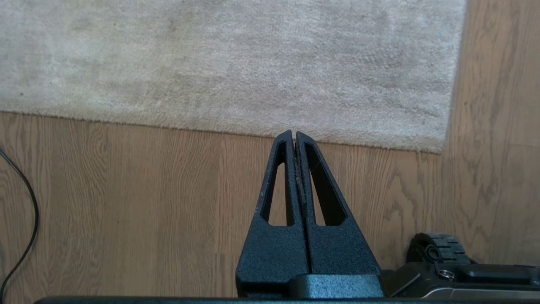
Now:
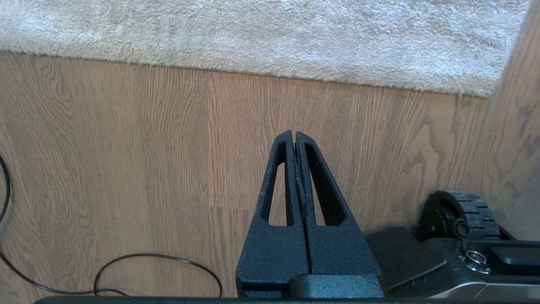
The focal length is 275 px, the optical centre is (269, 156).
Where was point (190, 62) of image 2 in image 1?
[208, 126]
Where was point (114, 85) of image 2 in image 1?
[146, 144]
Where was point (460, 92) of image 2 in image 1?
[417, 149]
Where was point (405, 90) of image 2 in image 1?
[375, 148]
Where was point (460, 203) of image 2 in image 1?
[433, 239]
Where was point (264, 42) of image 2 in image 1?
[265, 112]
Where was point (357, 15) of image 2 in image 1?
[332, 94]
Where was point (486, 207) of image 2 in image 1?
[456, 242]
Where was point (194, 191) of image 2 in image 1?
[201, 238]
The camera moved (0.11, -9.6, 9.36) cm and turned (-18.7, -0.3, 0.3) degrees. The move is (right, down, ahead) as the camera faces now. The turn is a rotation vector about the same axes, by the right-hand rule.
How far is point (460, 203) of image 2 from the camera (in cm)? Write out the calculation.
Same point in image 1: (433, 239)
Lens distortion: small
Without the rotation = (433, 239) rotated by (18.7, 0.3, -0.3) degrees = (428, 146)
Parallax in y = 146 - 203 = -57 px
Pixels from centre = 146 - 156 = -10 px
Depth = (focal length * move down - pixels from centre * move ahead) / parallax = (275 * (-9.6) - (-10) * 9.36) / (-57) = (-2640 - (-93.6)) / (-57) = -2546.4 / (-57) = 44.7 cm
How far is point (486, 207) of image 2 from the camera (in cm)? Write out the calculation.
Same point in image 1: (456, 242)
Lens distortion: small
Without the rotation = (456, 242) rotated by (18.7, 0.3, -0.3) degrees = (450, 149)
Parallax in y = 149 - 207 = -58 px
Pixels from centre = 149 - 156 = -7 px
Depth = (focal length * move down - pixels from centre * move ahead) / parallax = (275 * (-9.6) - (-7) * 9.36) / (-58) = (-2640 - (-65.52)) / (-58) = -2574.48 / (-58) = 44.4 cm
